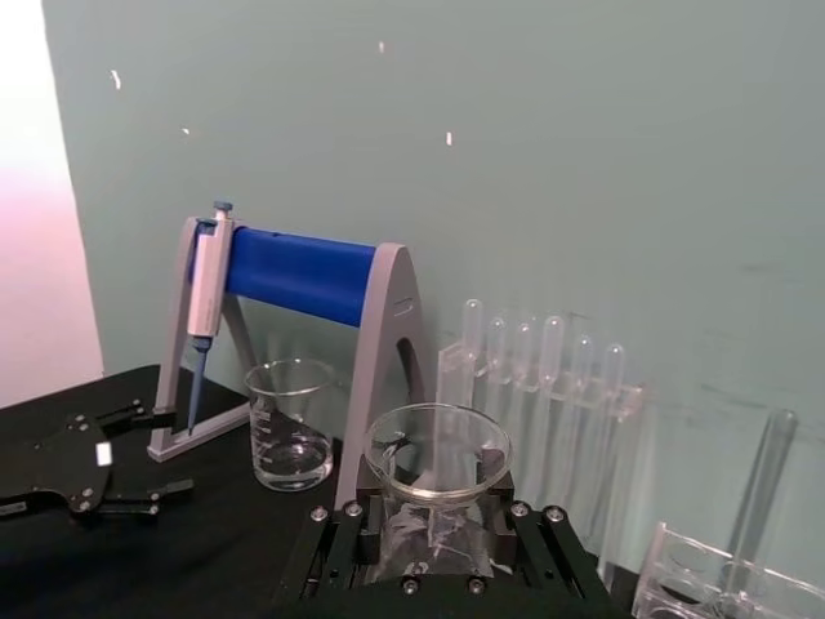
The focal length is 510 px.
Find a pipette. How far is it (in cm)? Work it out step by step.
Pixel: (215, 231)
Edges: (189, 432), (219, 202)
Apparent span = √((219 - 189)² + (432 - 202)²) = 232 px
Physical span ≈ 23.6 cm
Depth = focal length × physical span / apparent span = 510 × 23.6 / 232 = 51.9 cm
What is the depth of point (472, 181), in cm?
44.8
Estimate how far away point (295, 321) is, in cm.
63.3
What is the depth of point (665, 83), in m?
0.343
